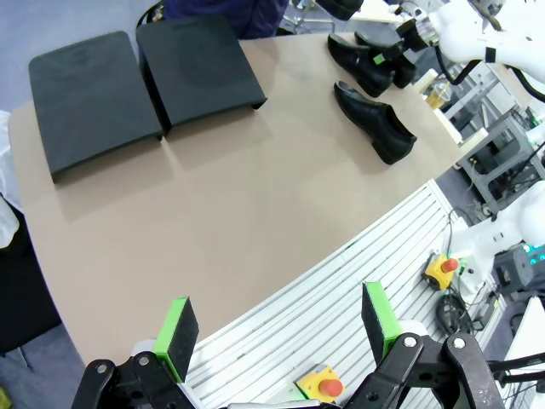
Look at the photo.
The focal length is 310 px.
i need the depth for the stand @ [144, 80]
Tell me briefly.
0.548 m or so.
Hey, which is nearer the camera, pixel [184, 76] or pixel [261, 129]? Tell me briefly.
Pixel [184, 76], it seems.
Checking: how far is pixel [261, 129] from the stand @ [144, 80]? Tell me briefly.
About 0.273 m, straight-line.
For this image, is pixel [258, 358] less than 0.3 m away from the camera?
No.
